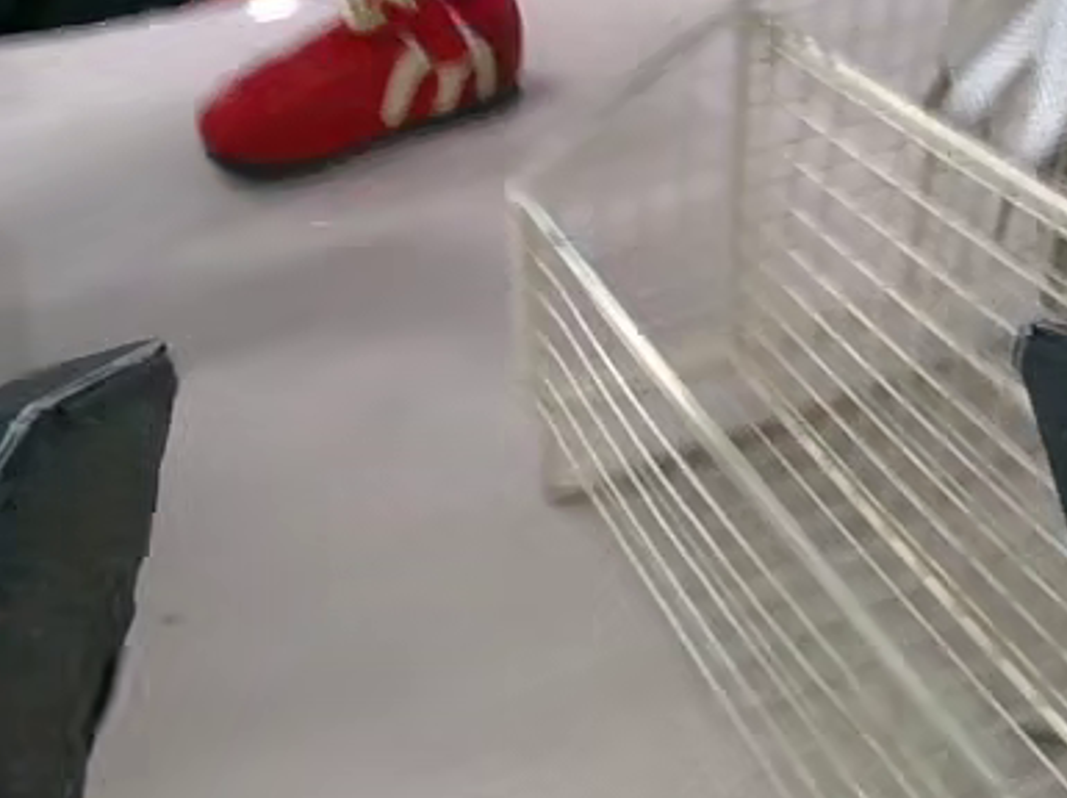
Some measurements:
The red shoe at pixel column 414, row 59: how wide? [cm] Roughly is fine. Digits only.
6

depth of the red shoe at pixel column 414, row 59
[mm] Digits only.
482

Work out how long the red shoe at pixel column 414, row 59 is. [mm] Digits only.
153

